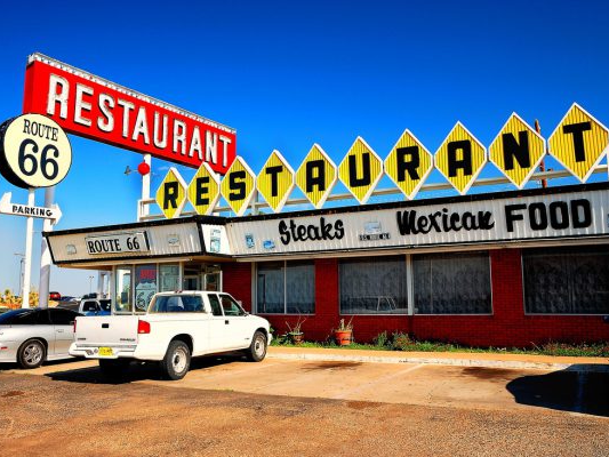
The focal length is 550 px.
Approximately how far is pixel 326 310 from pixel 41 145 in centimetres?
1191

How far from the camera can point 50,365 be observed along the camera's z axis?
14411 mm

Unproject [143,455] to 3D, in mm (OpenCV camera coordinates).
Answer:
(-1763, 2481, 5952)

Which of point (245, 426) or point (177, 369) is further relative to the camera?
point (177, 369)

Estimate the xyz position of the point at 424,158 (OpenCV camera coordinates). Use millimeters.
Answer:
(3682, -2157, 16778)

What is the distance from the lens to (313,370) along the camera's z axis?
12.6 meters

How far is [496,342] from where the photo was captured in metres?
15.4

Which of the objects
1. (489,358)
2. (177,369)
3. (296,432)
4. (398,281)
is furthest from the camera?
(398,281)

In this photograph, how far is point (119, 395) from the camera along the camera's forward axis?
9.58 metres

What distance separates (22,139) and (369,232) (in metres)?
12.6

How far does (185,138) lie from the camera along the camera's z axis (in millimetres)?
26785

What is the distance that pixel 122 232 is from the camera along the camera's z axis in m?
19.5

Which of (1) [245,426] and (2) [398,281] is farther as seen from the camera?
(2) [398,281]

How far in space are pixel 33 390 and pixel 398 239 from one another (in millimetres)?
10242

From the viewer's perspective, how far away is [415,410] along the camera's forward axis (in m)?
8.03

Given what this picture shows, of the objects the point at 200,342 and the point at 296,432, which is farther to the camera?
the point at 200,342

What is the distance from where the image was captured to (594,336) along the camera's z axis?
47.1 ft

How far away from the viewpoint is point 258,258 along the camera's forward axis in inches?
739

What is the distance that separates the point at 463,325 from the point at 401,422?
30.1 ft

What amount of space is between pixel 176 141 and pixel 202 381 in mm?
17188

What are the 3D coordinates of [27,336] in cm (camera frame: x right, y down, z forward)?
(-678, 265, 1332)

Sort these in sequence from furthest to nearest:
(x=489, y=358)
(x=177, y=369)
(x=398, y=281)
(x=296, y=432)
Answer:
(x=398, y=281) → (x=489, y=358) → (x=177, y=369) → (x=296, y=432)

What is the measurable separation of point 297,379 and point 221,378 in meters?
1.63
